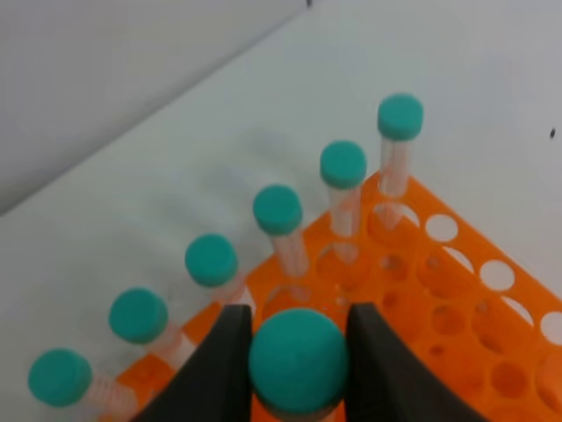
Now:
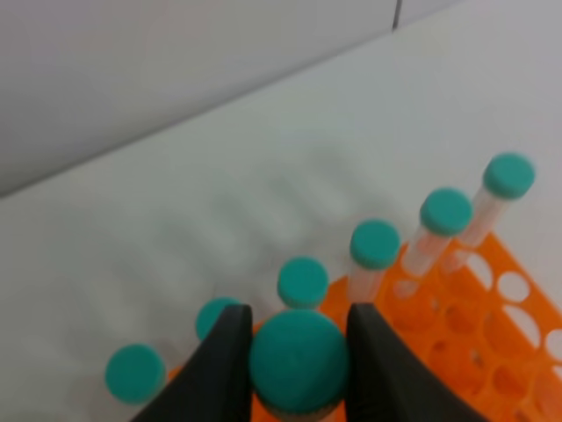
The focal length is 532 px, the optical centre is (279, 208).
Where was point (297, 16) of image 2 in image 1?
[208, 11]
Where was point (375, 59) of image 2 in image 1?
[297, 39]
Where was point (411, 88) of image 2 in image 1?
[336, 59]
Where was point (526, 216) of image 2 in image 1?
[460, 160]
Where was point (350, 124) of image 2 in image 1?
[281, 106]
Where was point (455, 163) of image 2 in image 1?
hidden
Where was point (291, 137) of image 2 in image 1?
[226, 130]
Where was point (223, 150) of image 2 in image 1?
[160, 156]
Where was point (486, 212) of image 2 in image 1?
[390, 158]
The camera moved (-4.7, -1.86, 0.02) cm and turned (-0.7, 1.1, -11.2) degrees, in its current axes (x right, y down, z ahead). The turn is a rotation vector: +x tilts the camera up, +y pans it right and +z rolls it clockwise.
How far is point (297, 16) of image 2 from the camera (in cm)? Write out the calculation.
In image 1: (208, 11)
Lens distortion: small
Corrected for the turn = (208, 11) rotated by (0.7, -1.1, 11.2) degrees = (238, -8)
Parallax in x = 238 - 297 = -59 px
Pixels from centre = 238 - 279 = -41 px
Depth = (focal length · move right - pixels from centre · move ahead) / parallax = (532 · (-4.7) - (-41) · 0.02) / (-59) = (-2500.4 - (-0.82)) / (-59) = -2499.58 / (-59) = 42.4 cm
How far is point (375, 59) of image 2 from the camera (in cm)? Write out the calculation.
In image 1: (297, 39)
Lens distortion: small
Corrected for the turn = (297, 39) rotated by (0.7, -1.1, 11.2) degrees = (320, 38)
Parallax in x = 320 - 375 = -55 px
Pixels from centre = 320 - 279 = 41 px
Depth = (focal length · move right - pixels from centre · move ahead) / parallax = (532 · (-4.7) - 41 · 0.02) / (-55) = (-2500.4 - 0.82) / (-55) = -2501.22 / (-55) = 45.5 cm
